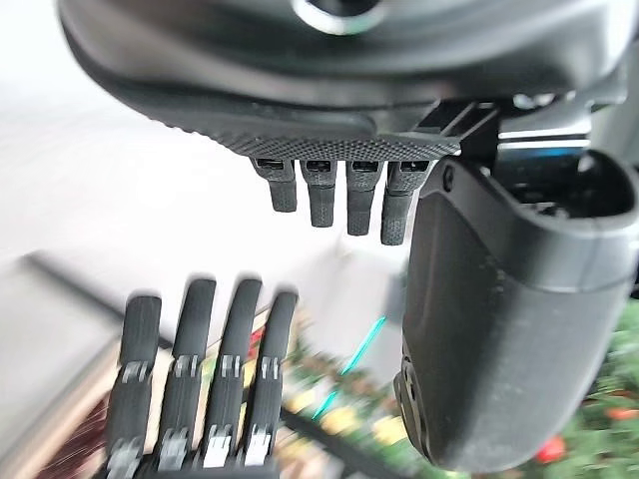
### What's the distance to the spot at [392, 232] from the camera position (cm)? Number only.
16.5

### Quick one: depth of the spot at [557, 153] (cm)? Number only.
5.2

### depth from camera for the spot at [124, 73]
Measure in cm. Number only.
4.9

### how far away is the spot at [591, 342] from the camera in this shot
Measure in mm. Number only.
54

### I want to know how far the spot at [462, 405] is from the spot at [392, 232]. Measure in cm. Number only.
10.7

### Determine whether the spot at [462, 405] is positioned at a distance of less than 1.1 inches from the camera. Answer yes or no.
no

